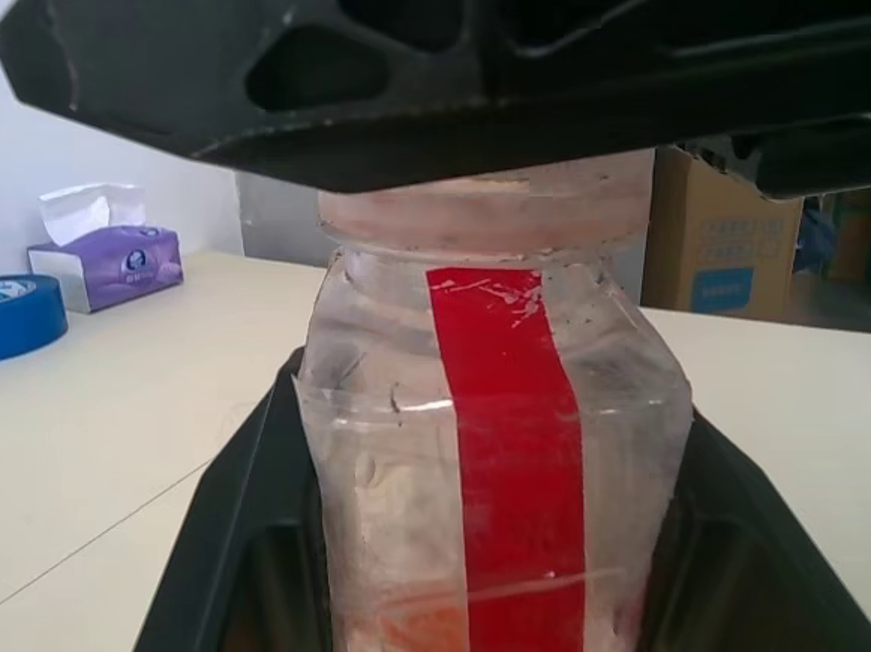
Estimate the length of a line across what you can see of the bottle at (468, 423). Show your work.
Real size: about 4.1 cm
Endpoints: (310, 445), (689, 394)
Size in the image = sqrt((689 - 310)^2 + (445 - 394)^2) = 382 px
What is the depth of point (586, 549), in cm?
6.0
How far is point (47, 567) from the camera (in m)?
0.259
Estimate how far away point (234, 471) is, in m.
0.065
